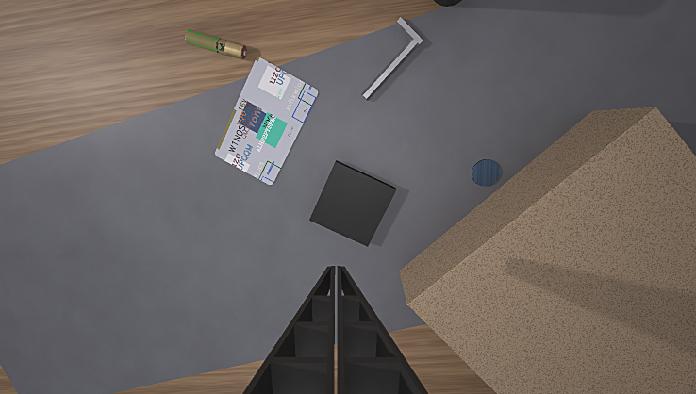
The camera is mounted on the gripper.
Less than 200 millimetres from the camera: is that where pixel (58, 346) is?
Nope.

Work out how far the card at (265, 121) is from the hex key at (398, 58). Don't use digits.
One hundred twelve millimetres.

What's farther from the viewpoint: the coin at (486, 172) or the box at (595, 280)?
The coin.

What is the Euclidean distance between the tile at (352, 204) and pixel (310, 78)? Don't use digits.
One hundred two millimetres.

